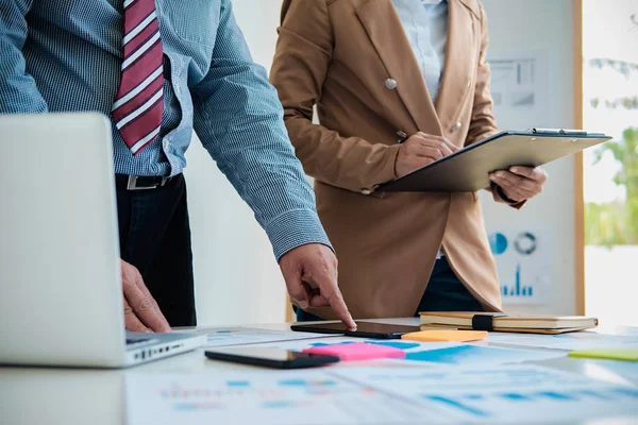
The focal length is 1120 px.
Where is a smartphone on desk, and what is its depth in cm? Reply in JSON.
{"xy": [270, 357], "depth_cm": 104.6}
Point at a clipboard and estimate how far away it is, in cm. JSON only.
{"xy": [494, 158], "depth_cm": 161.7}
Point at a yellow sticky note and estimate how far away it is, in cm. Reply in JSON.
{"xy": [446, 336], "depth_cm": 125.8}
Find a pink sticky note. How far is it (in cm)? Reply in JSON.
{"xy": [357, 351], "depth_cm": 108.9}
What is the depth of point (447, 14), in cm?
194.8
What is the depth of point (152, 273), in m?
1.628
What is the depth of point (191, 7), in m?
1.569
